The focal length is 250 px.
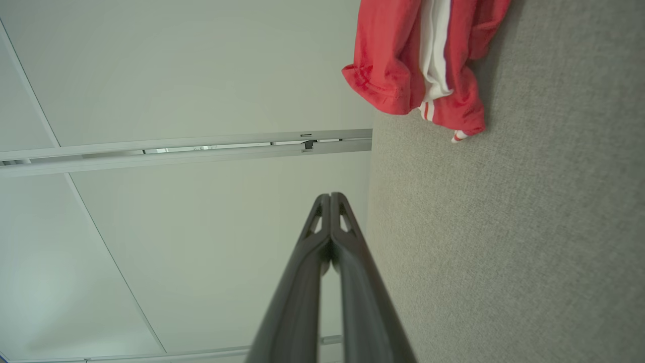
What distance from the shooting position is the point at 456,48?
153 mm

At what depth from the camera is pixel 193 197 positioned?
0.814 m

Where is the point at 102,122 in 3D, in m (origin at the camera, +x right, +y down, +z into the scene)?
(-0.628, -0.164, 0.691)

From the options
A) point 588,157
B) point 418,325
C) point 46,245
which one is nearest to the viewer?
point 588,157

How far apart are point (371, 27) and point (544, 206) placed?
7.58 inches

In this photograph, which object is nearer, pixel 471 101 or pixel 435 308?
pixel 471 101

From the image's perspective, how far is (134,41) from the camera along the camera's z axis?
62.3cm

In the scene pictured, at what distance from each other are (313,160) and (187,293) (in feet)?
2.459

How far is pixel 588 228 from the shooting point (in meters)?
0.117

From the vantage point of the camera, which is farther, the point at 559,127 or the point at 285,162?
the point at 285,162

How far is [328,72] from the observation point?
2.343ft

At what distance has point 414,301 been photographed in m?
0.296

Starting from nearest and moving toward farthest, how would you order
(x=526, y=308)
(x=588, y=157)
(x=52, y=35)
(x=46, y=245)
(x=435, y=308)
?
1. (x=588, y=157)
2. (x=526, y=308)
3. (x=435, y=308)
4. (x=52, y=35)
5. (x=46, y=245)

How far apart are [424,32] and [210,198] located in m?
0.806

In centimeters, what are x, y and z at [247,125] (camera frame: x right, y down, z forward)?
(-22.3, -16.5, 75.0)

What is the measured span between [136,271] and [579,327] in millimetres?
1179

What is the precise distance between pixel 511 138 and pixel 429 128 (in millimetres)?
94

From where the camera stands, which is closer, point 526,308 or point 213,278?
point 526,308

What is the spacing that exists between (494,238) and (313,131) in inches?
25.65

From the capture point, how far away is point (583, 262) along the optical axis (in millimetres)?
121

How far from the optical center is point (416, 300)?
29.0 cm

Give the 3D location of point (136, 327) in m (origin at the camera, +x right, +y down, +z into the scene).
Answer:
(-0.801, 0.641, 1.043)

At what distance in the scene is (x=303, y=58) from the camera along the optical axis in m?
0.693
